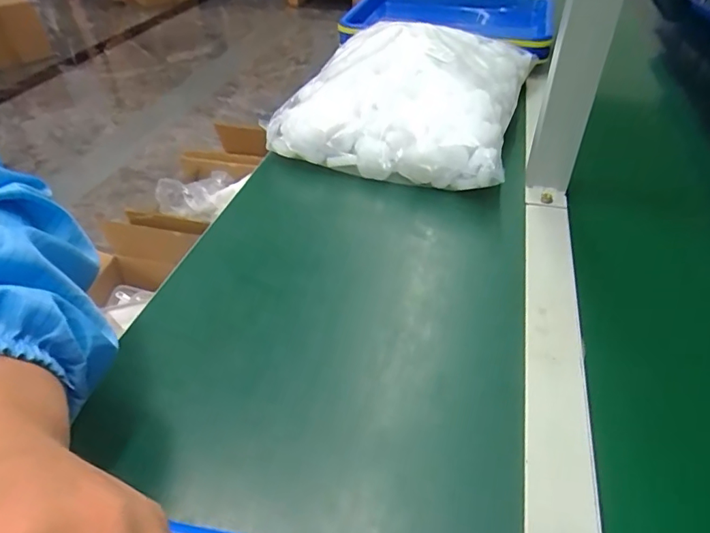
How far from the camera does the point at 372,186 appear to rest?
1.708 feet

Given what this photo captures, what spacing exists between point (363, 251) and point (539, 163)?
306mm

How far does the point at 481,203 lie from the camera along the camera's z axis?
0.485m

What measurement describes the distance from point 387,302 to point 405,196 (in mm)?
155

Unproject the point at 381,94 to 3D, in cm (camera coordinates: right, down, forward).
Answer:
(2.9, -18.5, 52.1)

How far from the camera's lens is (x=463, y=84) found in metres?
0.506

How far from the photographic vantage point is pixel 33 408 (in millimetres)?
198

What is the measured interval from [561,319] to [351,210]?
226mm

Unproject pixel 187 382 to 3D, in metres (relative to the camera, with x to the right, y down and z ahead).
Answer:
(-0.119, 0.083, 0.345)

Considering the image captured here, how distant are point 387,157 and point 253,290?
206 mm

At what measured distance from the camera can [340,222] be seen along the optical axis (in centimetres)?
48.4

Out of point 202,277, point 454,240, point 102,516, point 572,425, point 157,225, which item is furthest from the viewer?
point 157,225

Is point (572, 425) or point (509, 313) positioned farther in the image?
point (509, 313)

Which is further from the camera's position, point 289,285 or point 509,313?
point 289,285

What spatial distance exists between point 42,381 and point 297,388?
170mm

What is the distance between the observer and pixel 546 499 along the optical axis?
1.118ft

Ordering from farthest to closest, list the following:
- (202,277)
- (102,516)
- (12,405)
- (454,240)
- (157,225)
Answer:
1. (157,225)
2. (454,240)
3. (202,277)
4. (12,405)
5. (102,516)

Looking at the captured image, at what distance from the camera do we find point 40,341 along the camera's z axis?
229mm

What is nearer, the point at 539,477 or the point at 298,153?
the point at 539,477

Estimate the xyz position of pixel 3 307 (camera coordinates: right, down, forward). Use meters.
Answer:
(-0.158, 0.018, 0.218)

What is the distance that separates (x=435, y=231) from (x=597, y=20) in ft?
0.880

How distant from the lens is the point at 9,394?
195 millimetres

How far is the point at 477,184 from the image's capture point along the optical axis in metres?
0.482
